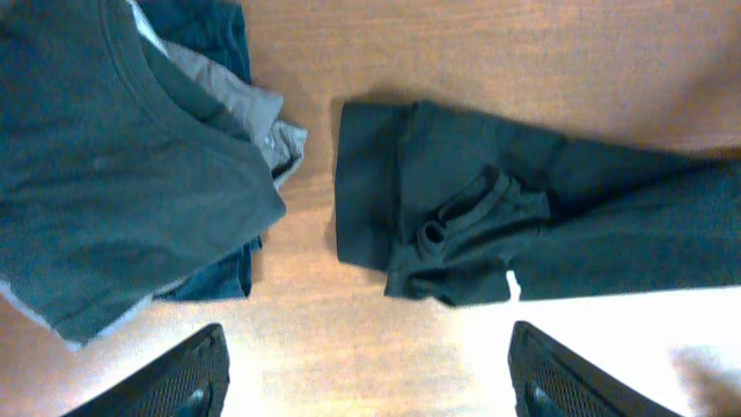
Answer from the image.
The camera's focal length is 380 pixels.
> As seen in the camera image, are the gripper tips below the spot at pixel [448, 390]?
Nope.
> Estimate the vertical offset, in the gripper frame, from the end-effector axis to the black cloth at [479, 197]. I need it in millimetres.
You'd move 82 millimeters down.
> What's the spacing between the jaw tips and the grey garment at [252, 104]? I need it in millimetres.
323 millimeters in a straight line.
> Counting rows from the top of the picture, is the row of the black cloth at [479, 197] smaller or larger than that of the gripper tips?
The row number is smaller for the black cloth at [479, 197].
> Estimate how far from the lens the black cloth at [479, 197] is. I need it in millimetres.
About 373 millimeters from the camera.
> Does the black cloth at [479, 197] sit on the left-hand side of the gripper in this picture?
nope
